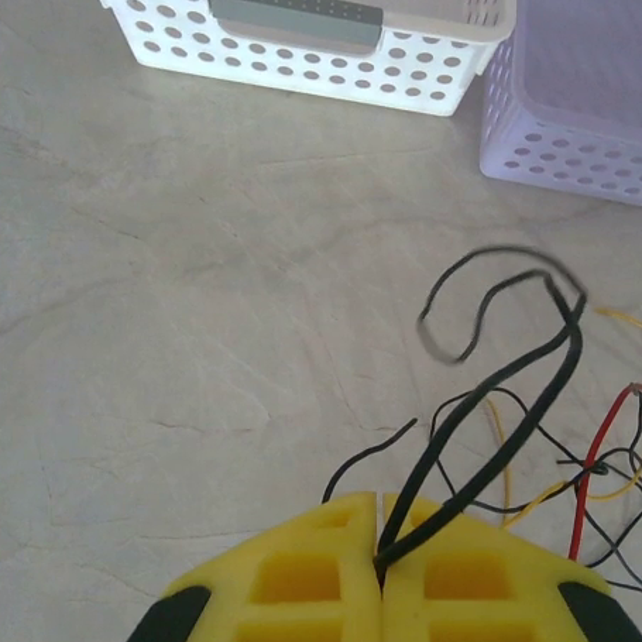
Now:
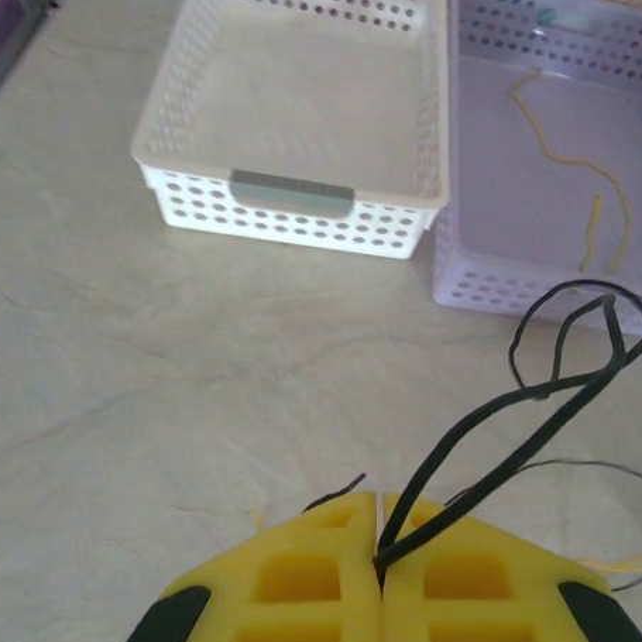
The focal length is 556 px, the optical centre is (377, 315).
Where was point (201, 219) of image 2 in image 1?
[179, 55]
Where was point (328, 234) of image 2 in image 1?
[346, 80]
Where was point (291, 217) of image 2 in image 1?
[297, 54]
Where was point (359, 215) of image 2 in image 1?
[388, 51]
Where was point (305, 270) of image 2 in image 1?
[317, 128]
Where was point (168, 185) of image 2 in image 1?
[129, 2]
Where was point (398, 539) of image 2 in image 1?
on the gripper
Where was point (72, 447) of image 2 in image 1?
[31, 349]
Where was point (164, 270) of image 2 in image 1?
[137, 125]
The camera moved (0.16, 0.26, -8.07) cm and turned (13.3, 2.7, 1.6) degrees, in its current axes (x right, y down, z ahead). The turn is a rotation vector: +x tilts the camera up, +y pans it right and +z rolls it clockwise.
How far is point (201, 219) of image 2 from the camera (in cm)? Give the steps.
In image 1: (179, 55)
Lens distortion: small
With the camera's turn undone = (179, 55) rotated by (-13.3, -2.7, -1.6) degrees = (160, 202)
Disparity in x = 160 - 201 = -41 px
Pixels from centre = 160 - 377 = -217 px
Depth = (focal length * move right - pixels from centre * move ahead) / disparity = (556 * 0.16 - (-217) * (-8.07)) / (-41) = (88.96 - 1751.19) / (-41) = -1662.23 / (-41) = 40.5 cm
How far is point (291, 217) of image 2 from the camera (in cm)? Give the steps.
In image 1: (297, 54)
Lens distortion: small
With the camera's turn undone = (297, 54) rotated by (-13.3, -2.7, -1.6) degrees = (272, 199)
Disparity in x = 272 - 291 = -19 px
Pixels from centre = 272 - 377 = -105 px
Depth = (focal length * move right - pixels from centre * move ahead) / disparity = (556 * 0.16 - (-105) * (-8.07)) / (-19) = (88.96 - 847.35) / (-19) = -758.39 / (-19) = 39.9 cm
